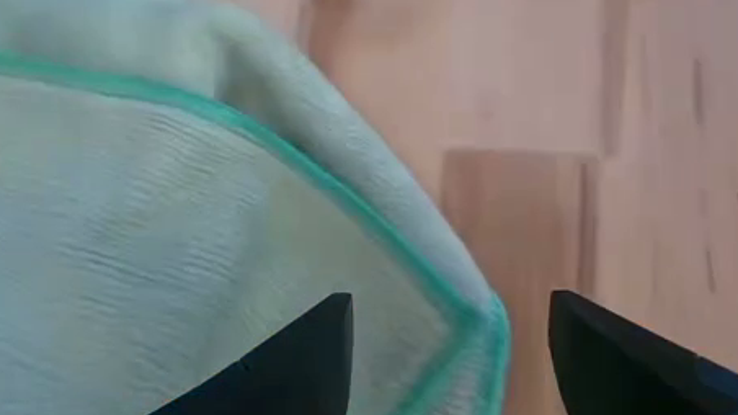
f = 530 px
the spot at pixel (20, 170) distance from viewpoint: 0.158 m
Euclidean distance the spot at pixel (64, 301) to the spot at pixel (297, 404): 0.111 m
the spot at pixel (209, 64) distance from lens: 0.146 m
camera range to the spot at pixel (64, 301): 0.152 m
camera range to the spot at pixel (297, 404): 0.069 m
